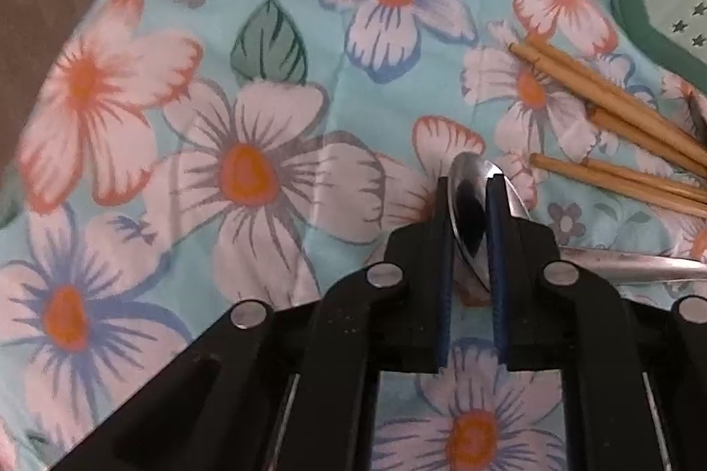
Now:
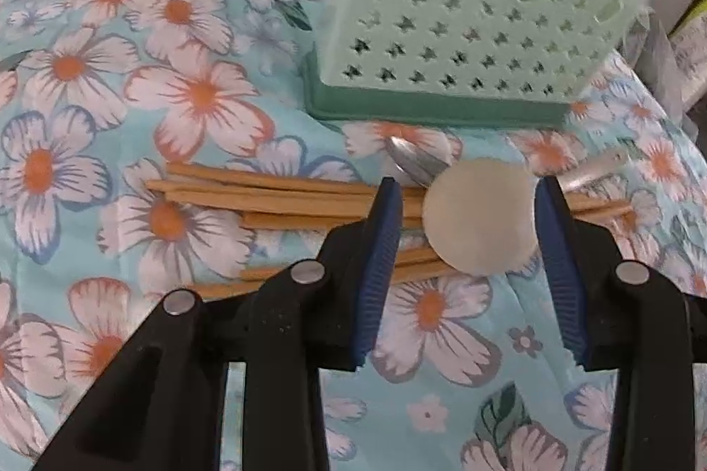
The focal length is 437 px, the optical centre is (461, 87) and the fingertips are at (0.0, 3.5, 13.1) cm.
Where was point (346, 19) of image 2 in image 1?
out of view
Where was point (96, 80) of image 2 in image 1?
out of view
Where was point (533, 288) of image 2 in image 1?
out of view
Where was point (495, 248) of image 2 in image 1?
out of view
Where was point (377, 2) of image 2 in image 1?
out of view
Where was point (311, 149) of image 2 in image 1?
[635, 74]
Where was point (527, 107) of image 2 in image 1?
out of view
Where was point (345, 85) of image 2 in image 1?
[665, 34]
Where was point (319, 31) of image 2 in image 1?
out of view
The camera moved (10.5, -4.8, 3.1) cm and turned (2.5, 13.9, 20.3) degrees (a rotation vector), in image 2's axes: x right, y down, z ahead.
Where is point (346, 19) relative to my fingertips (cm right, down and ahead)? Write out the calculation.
In image 1: out of view, so can't triangulate
Depth ≈ 19.5 cm
Right of the camera ≈ -5.3 cm
Down from the camera ≈ -3.1 cm
From the fingertips = (right, down, depth) - fingertips = (-5.3, -3.1, 19.5) - (0.0, 3.5, 13.1) = (-5.3, -6.6, 6.4) cm
If I closed now, would that point be between the fingertips? no
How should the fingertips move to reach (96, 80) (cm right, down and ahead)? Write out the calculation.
In image 1: out of view, so can't triangulate
Depth ≈ 15.2 cm
Right of the camera ≈ -17.2 cm
Down from the camera ≈ -0.3 cm
From the fingertips = (right, down, depth) - fingertips = (-17.2, -0.3, 15.2) - (0.0, 3.5, 13.1) = (-17.2, -3.8, 2.1) cm
If I closed now, would that point be between the fingertips? no
